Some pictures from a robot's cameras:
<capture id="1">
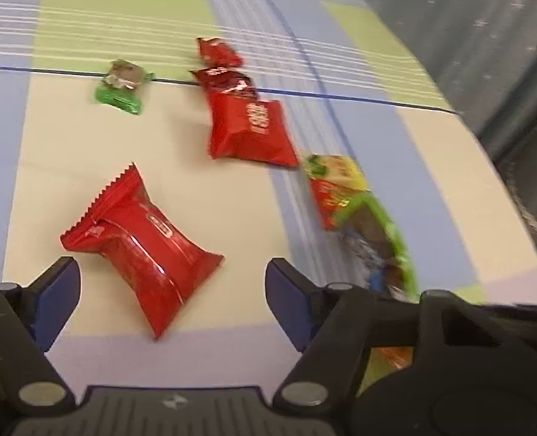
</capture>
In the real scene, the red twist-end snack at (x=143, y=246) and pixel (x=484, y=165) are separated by 13.3 inches, point to point.
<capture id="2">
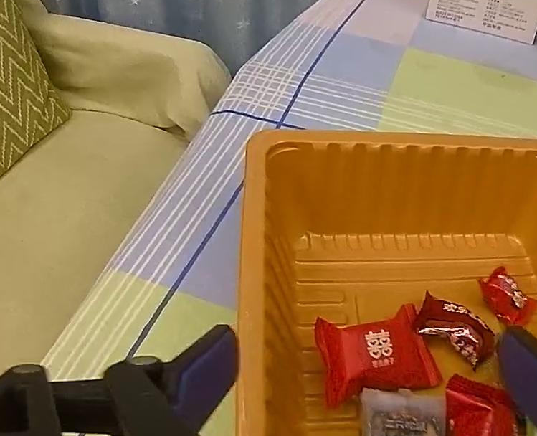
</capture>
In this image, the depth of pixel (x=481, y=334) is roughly 10.8 inches.
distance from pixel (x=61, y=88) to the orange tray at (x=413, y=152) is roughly 36.2 inches
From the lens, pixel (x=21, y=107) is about 35.3 inches away.
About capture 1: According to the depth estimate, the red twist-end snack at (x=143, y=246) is 7.2 inches from the camera.
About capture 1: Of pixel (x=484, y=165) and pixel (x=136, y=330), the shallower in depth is pixel (x=136, y=330).
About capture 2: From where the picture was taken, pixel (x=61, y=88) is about 40.8 inches away.
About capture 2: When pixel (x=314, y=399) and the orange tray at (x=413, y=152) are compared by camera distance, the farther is the orange tray at (x=413, y=152).
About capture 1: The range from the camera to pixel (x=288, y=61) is 14.1 inches.
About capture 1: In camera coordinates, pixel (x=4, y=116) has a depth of 8.6 inches.
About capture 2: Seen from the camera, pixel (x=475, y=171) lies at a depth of 12.6 inches.
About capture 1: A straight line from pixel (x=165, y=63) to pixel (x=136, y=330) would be 7.7 inches long.
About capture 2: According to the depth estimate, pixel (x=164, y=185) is 15.3 inches from the camera.
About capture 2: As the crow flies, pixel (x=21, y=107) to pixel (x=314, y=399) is 33.2 inches.
